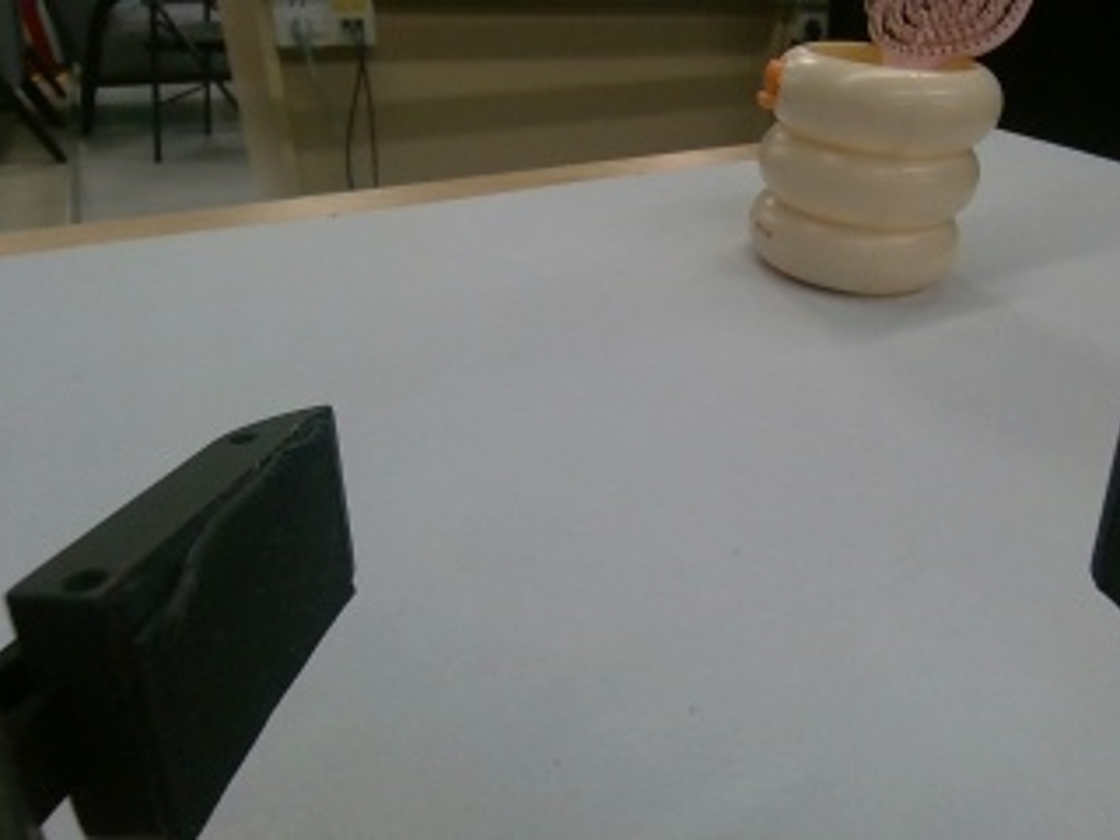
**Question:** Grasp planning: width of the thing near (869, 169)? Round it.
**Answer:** 4 inches

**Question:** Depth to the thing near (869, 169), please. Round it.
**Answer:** 13 inches

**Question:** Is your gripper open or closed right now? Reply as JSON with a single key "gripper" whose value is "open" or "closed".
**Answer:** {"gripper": "open"}

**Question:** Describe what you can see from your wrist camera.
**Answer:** I see a pale tabletop with a wooden edge, with my dark gripper jaws at the left and right sides of the view. Towards the back right stands a shiny cream object made of three stacked rings, with something pink and spiral-patterned at its top. Beyond the table there is a tan panel with sockets and cables, and a dark chair at the upper left.

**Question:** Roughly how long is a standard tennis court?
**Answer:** A standard tennis court is about 23.8 metres (78 feet) long.

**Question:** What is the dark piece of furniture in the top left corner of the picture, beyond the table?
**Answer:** It looks like a dark chair.

